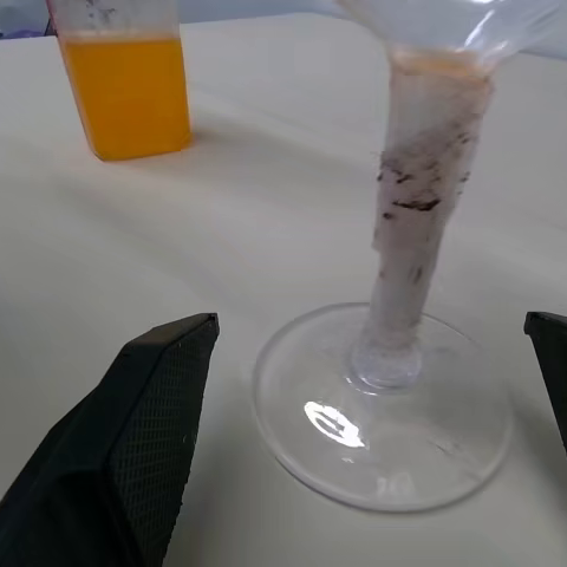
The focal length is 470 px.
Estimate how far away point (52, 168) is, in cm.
24.2
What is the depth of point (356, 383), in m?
0.124
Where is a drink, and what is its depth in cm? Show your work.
Pixel: (128, 82)
Edge pixels: (120, 36), (132, 158)
Size in pixels = sqrt((132 - 120)^2 + (158 - 36)^2) = 123 px
Real size ≈ 5.8 cm
Depth = focal length * real size / size in pixels = 470 * 5.8 / 123 = 22.2 cm
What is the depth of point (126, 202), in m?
0.213
